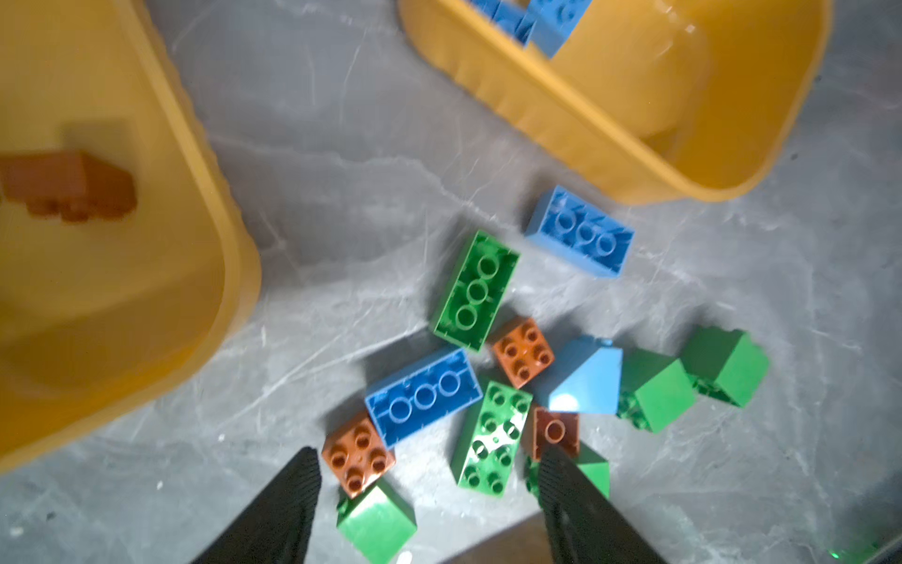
From the tips of the fingers, how far is it to the small blue brick near (433, 388) (mm)?
Answer:
97
Is the green brick near (462, 322) less than 180 millimetres from where the fingers end? (Y/N)
Answer:
Y
